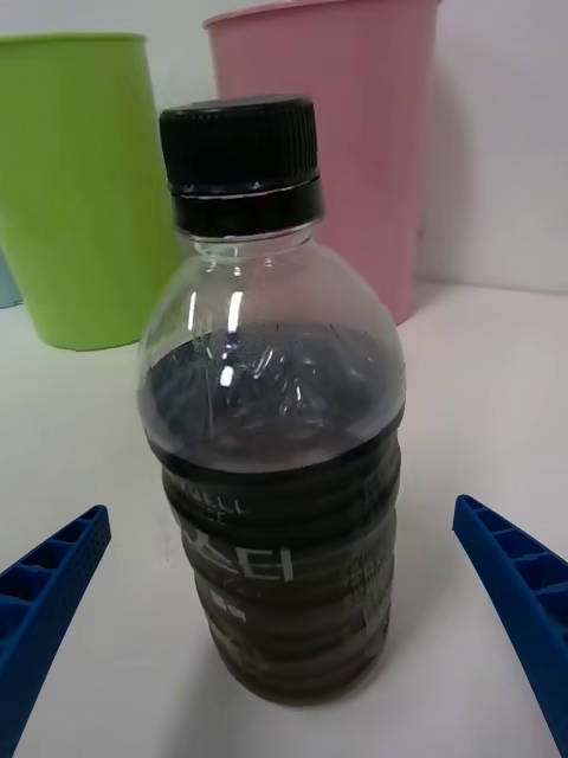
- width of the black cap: 1.1 inches
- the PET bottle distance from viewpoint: 3.7 inches
